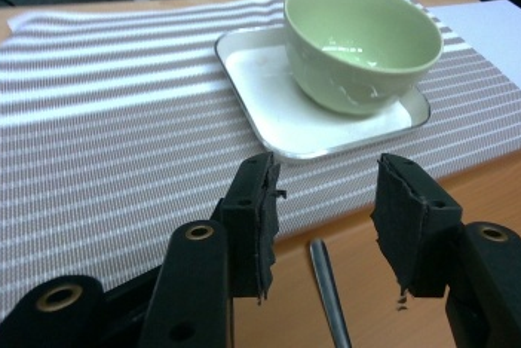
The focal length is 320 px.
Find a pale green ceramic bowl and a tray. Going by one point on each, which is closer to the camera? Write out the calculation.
Pale green ceramic bowl: at (365, 42), depth ≈ 29.0 cm
Tray: at (302, 131), depth ≈ 24.8 cm
Depths: 24.8 < 29.0
Closer to the camera: tray
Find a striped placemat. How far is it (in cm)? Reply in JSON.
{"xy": [126, 139], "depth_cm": 22.1}
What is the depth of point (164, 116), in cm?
23.8
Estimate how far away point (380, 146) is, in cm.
25.4
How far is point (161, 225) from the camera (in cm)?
18.9
